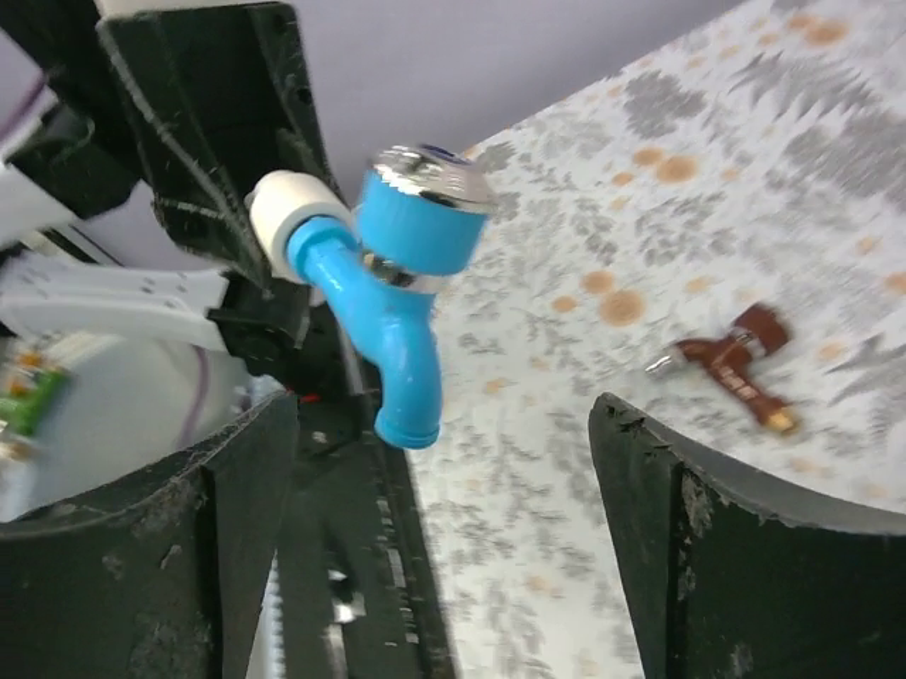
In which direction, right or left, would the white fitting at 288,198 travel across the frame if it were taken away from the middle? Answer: left
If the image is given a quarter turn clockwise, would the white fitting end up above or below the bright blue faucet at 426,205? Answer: above
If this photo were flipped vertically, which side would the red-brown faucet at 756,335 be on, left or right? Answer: right
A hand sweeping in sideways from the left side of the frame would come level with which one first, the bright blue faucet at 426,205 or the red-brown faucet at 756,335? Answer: the bright blue faucet
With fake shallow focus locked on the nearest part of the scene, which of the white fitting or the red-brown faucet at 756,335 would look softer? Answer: the red-brown faucet
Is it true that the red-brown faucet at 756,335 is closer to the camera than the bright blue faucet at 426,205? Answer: no
